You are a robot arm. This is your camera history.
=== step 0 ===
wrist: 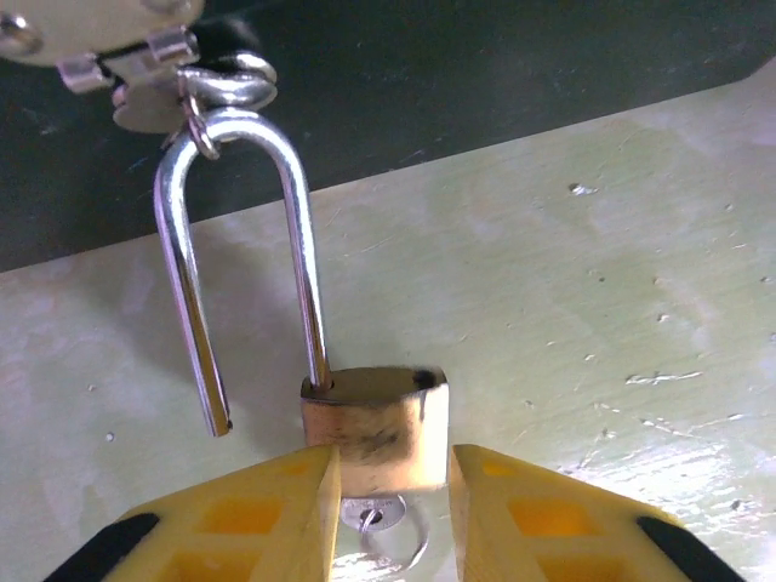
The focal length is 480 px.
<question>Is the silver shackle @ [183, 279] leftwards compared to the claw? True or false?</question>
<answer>True</answer>
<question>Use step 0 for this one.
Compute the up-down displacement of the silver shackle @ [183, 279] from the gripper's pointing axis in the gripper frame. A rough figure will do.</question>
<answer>38 millimeters up</answer>
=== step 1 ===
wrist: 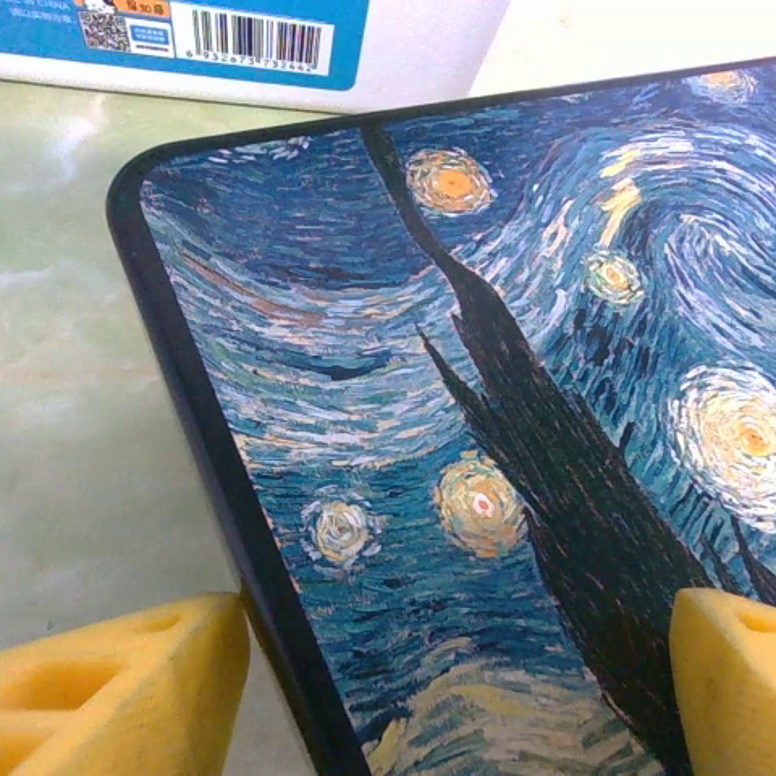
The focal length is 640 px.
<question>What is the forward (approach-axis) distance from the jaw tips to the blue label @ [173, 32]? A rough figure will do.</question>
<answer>151 millimeters</answer>
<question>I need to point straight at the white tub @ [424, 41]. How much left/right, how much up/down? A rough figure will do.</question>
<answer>12 millimeters to the left; 71 millimeters up</answer>
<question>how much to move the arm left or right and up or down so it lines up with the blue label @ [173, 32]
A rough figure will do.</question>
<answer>88 millimeters to the left; 73 millimeters up</answer>
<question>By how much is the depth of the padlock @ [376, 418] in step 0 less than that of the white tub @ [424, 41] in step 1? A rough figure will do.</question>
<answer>112 millimeters</answer>
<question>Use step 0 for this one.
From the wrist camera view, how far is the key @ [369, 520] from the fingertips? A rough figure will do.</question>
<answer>30 millimeters</answer>
